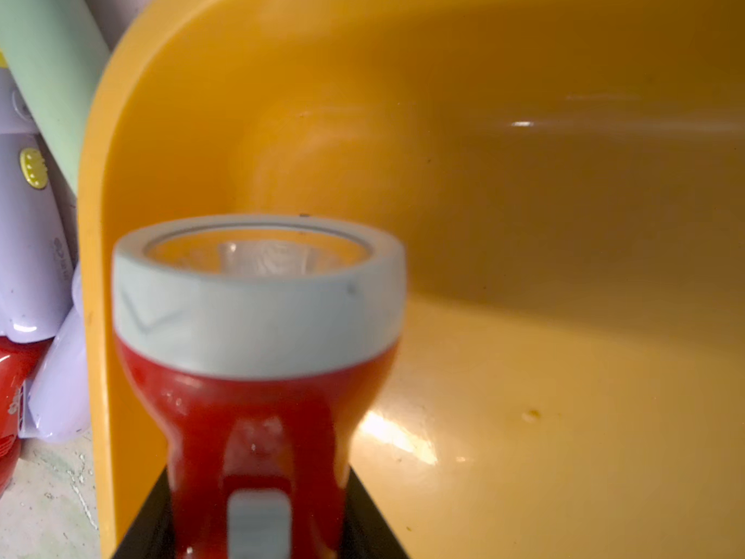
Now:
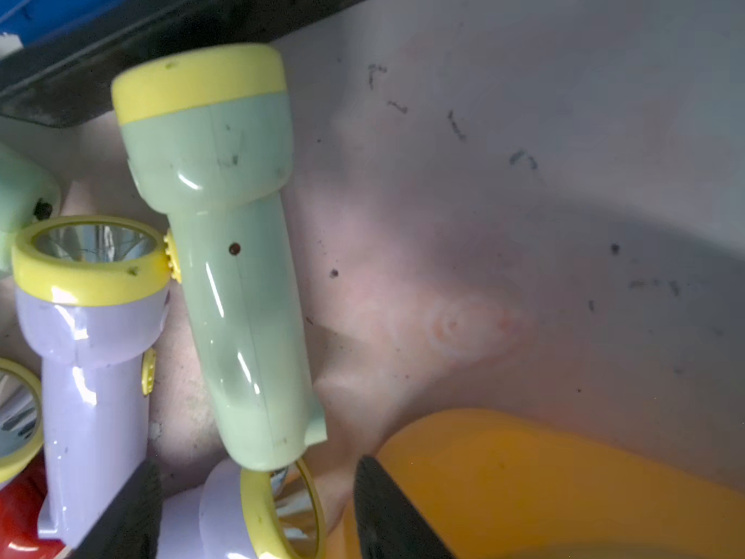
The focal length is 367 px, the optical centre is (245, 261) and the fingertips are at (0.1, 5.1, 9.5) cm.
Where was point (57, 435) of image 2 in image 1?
out of view
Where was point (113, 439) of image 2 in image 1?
[2, 212]
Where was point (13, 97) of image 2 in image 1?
out of view
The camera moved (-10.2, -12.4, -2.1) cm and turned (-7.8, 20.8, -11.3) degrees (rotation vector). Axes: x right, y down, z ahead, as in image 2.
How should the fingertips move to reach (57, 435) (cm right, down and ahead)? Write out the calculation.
Match in image 1: out of view, so can't triangulate
Depth ≈ 12.8 cm
Right of the camera ≈ -6.6 cm
Down from the camera ≈ 5.7 cm
Offset = (right, down, depth) − fingertips = (-6.6, 5.7, 12.8) − (0.1, 5.1, 9.5) = (-6.7, 0.6, 3.3) cm
Would the fingertips close on that exact spot? no
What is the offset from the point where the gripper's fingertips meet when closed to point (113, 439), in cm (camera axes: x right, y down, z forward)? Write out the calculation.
Match in image 1: (2, 212)
Lens distortion: small
With the camera's turn undone = (2, 212) rotated by (7.8, -20.8, 11.3) degrees = (-256, 38)
Parallax in y = 38 − 439 = -401 px
Pixels from centre = 38 − 261 = -223 px
Depth = (focal length × move down − pixels from centre × move ahead) / parallax = (367 × (-12.4) − (-223) × (-2.1)) / (-401) = (-4550.8 − 468.3) / (-401) = -5019.1 / (-401) = 12.5 cm
Right of the camera ≈ -4.5 cm
Down from the camera ≈ 5.7 cm
Offset = (right, down, depth) − fingertips = (-4.5, 5.7, 12.5) − (0.1, 5.1, 9.5) = (-4.6, 0.6, 3.0) cm
Would the fingertips close on that exact spot? no
